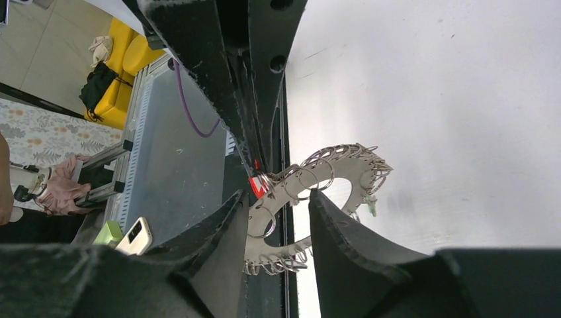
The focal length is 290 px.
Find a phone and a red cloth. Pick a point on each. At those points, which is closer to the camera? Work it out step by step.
Phone: at (133, 245), depth ≈ 63.8 cm
Red cloth: at (63, 190), depth ≈ 86.8 cm
Compare the depths: 63.8 < 86.8
Closer: phone
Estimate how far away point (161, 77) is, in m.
0.857
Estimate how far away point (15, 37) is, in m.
2.081
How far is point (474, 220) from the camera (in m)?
0.310
